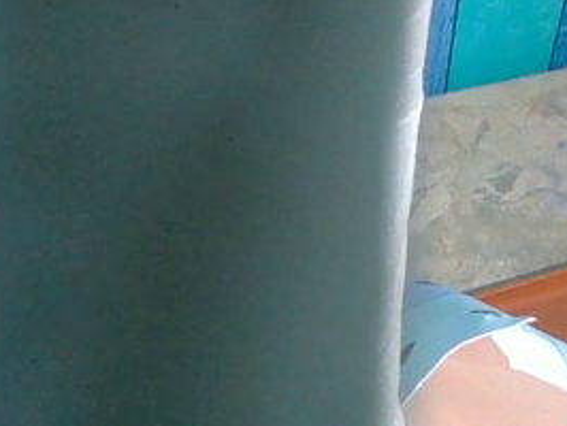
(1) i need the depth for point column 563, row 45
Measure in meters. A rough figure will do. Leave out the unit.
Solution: 0.64
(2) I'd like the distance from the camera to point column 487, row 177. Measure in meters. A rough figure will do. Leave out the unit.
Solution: 0.54
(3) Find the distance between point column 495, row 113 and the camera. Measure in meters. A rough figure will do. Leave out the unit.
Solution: 0.59
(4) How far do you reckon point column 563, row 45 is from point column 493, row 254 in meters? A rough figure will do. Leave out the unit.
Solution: 0.24
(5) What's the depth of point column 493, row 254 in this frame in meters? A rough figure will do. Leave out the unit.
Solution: 0.49
